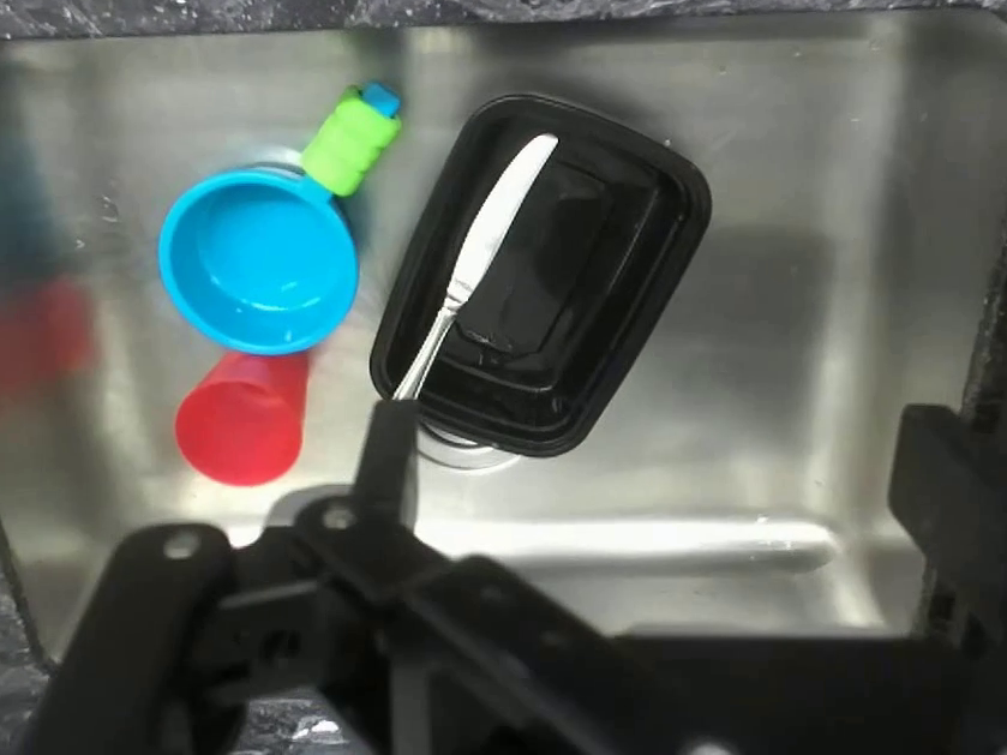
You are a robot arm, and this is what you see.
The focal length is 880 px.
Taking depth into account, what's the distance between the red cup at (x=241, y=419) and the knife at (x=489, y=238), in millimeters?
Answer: Measured in 3D, the distance from the red cup at (x=241, y=419) to the knife at (x=489, y=238) is 193 mm.
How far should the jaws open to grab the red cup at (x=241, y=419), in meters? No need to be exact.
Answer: In reality, the red cup at (x=241, y=419) is 0.08 m wide.
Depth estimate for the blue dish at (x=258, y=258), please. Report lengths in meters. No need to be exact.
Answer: In this image, the depth of the blue dish at (x=258, y=258) is roughly 0.56 m.
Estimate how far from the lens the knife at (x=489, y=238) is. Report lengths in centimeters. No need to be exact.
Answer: In camera coordinates, the knife at (x=489, y=238) has a depth of 55 cm.
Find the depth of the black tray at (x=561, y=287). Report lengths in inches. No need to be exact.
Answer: Seen from the camera, the black tray at (x=561, y=287) lies at a depth of 23 in.
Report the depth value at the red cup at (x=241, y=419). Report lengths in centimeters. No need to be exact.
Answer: Looking through the camera, the red cup at (x=241, y=419) is about 55 cm away.
